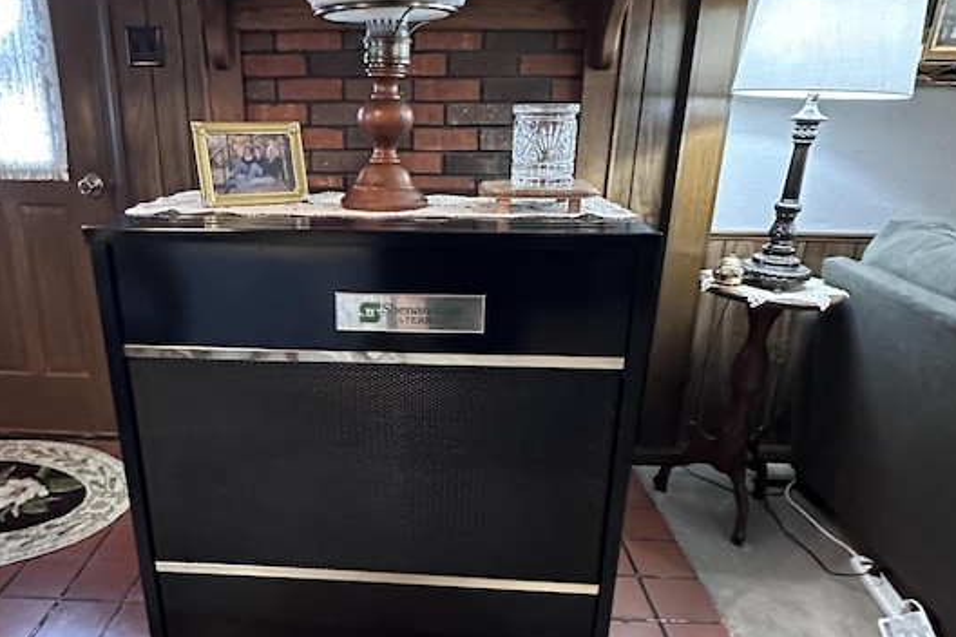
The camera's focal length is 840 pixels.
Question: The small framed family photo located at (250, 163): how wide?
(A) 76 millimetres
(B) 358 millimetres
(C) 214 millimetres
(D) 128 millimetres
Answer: (C)

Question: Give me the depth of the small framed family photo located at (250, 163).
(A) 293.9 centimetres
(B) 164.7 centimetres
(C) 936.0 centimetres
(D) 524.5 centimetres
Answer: (B)

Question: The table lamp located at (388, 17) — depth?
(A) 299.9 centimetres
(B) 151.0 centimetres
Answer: (B)

